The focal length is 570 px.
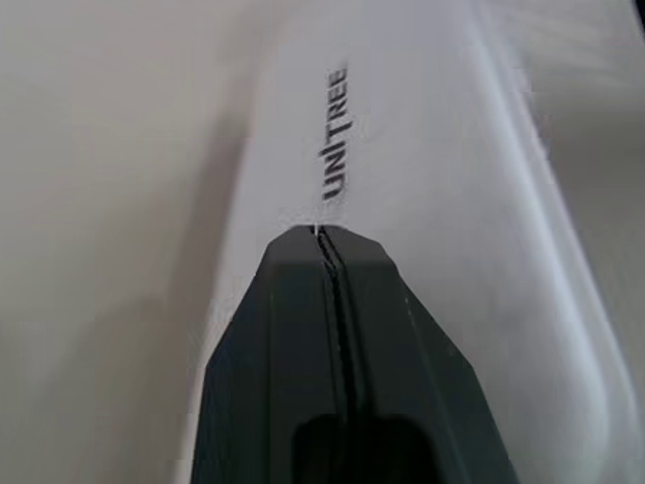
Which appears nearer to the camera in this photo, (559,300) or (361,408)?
(361,408)

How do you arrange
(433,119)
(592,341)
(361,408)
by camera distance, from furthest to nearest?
(433,119) > (592,341) > (361,408)

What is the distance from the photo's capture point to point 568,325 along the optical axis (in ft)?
0.280

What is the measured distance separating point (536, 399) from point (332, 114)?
8.6cm

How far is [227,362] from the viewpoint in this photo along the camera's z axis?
0.066 metres

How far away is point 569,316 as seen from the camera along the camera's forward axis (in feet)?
0.282

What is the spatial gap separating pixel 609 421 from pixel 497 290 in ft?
0.077

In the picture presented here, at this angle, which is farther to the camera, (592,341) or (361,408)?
(592,341)

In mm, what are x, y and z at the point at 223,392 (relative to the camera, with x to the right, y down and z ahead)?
(-11, 17, 63)

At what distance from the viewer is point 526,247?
0.093 m

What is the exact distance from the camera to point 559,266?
9.1 cm

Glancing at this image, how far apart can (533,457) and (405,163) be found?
60mm

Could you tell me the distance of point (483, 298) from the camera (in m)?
0.094

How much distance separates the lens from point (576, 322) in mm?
86

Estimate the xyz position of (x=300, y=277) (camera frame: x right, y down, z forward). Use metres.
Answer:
(-0.003, 0.005, 0.073)

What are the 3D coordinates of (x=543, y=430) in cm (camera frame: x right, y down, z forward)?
(3.0, 2.6, 8.1)

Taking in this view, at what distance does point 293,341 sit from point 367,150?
7.1 centimetres

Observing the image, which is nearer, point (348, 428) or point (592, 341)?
point (348, 428)

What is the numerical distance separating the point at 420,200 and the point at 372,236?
0.038ft

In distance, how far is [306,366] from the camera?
2.45 inches

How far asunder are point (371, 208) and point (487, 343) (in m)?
0.038

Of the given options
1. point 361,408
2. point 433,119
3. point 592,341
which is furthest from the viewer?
point 433,119

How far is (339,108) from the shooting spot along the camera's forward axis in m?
0.142
